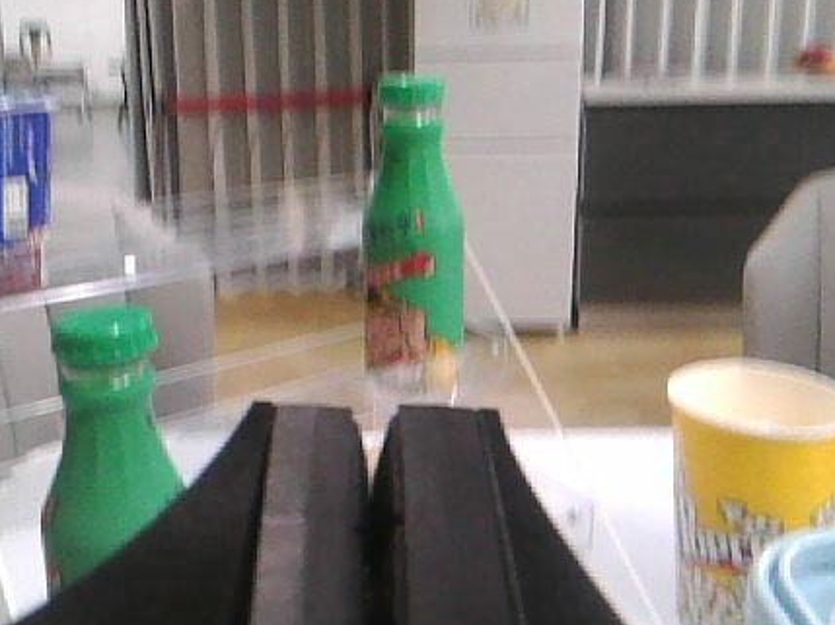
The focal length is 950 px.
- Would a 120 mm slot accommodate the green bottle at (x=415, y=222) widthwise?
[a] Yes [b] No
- a
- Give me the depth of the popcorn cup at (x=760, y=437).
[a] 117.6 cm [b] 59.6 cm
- b
